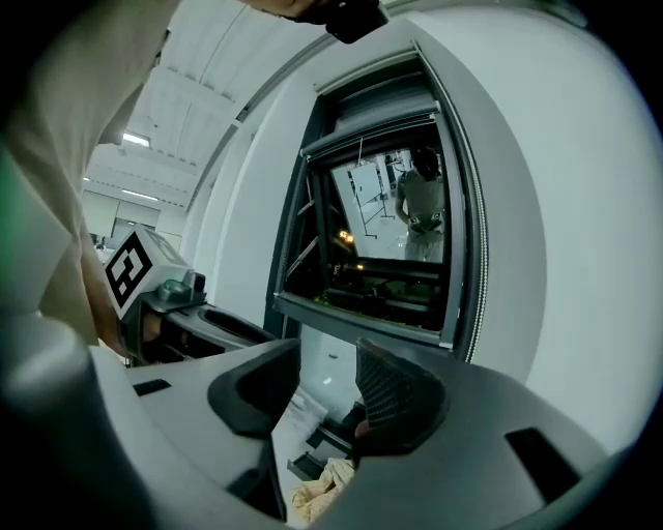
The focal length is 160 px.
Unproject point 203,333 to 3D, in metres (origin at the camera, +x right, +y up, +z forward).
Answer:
(-0.105, -0.060, 0.105)

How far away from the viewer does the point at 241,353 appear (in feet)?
0.217

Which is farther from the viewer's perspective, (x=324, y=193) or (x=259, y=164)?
(x=324, y=193)

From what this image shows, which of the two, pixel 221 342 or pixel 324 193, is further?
pixel 324 193

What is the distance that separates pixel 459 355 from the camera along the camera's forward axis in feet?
0.877

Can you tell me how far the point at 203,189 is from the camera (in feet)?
7.760

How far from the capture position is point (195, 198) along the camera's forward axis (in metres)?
3.262

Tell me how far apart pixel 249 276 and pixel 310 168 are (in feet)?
2.255

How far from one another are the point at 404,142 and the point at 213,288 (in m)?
1.005

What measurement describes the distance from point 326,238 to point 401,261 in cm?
54.8

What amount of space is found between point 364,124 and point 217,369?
2.777 feet

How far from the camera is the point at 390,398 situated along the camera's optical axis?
5.8 centimetres

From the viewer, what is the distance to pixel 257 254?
67.2cm

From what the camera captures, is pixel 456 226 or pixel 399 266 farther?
pixel 399 266

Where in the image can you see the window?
(387,223)

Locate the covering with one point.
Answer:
(374, 95)

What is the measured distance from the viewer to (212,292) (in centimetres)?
53.7

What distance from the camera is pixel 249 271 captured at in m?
0.644

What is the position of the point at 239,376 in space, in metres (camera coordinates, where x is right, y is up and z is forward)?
(-0.035, -0.045, 0.049)
